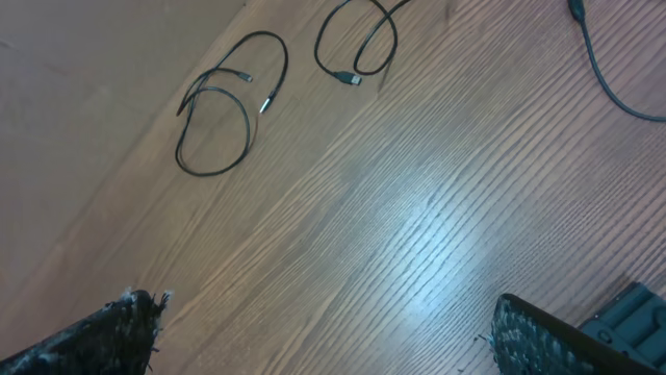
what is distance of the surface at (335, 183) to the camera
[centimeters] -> ~49.6 cm
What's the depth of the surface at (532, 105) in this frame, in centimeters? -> ~40.5 cm
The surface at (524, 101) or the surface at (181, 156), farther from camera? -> the surface at (181, 156)
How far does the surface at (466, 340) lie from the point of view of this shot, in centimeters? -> ~38.1 cm
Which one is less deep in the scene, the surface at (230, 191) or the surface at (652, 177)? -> the surface at (652, 177)
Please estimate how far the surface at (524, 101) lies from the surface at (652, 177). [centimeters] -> ~14.8 cm
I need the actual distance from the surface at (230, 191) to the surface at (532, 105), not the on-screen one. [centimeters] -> ~46.2 cm
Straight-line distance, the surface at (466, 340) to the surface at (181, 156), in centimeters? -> ~56.8 cm
